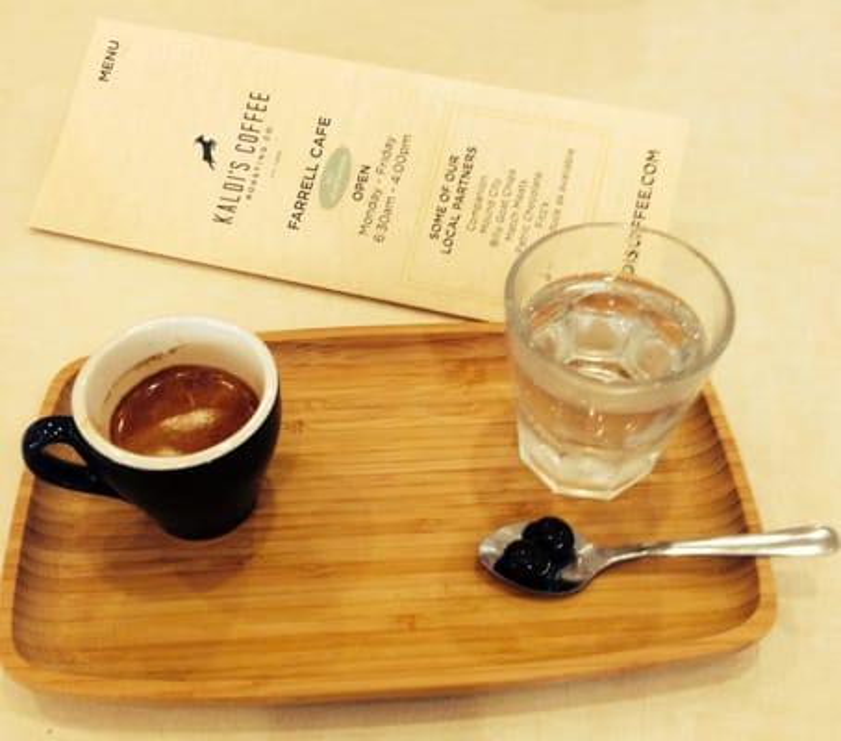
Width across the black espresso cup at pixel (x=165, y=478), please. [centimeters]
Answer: About 7.3cm.
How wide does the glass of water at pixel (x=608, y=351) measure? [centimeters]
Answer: About 6.4cm.
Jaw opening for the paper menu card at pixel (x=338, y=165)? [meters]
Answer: About 0.081m.
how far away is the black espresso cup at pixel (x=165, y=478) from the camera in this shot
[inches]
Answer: About 15.0in.
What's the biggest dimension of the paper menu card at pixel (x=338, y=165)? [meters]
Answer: About 0.224m.
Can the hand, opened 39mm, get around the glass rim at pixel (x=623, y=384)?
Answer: No.
